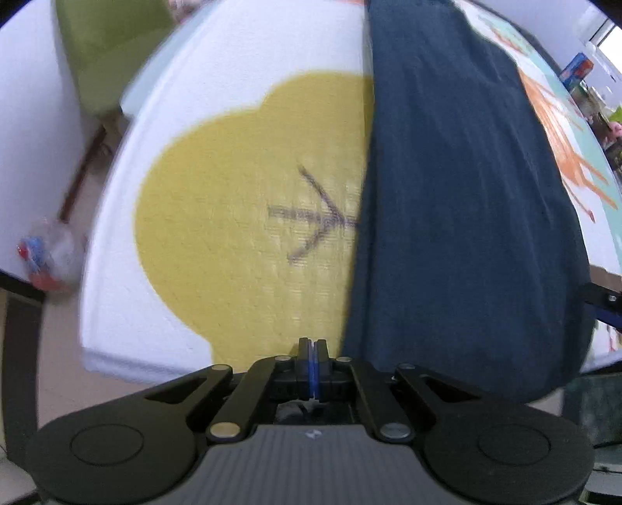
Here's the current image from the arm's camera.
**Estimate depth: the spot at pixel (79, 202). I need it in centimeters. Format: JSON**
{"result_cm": 83.7}

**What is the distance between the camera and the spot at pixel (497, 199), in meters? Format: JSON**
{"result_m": 0.210}

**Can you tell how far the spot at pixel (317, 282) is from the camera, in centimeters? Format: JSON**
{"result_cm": 18.0}

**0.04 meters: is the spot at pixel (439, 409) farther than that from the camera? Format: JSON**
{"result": true}

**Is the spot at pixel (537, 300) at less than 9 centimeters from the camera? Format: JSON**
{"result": false}

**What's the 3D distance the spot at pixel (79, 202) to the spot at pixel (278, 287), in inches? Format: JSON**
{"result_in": 44.7}

